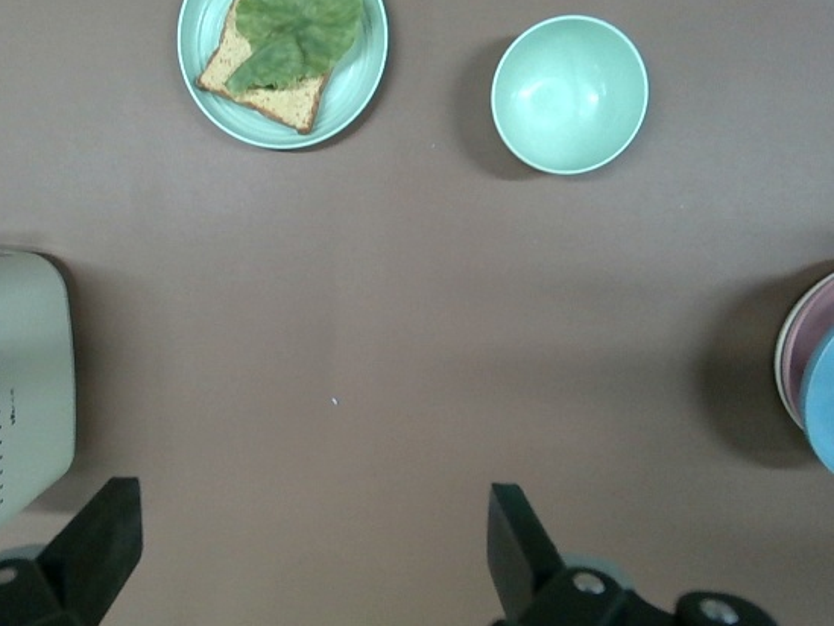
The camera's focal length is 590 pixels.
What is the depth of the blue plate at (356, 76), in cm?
55.6
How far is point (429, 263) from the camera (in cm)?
58.8
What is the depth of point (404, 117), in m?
0.57
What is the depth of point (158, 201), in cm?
59.5
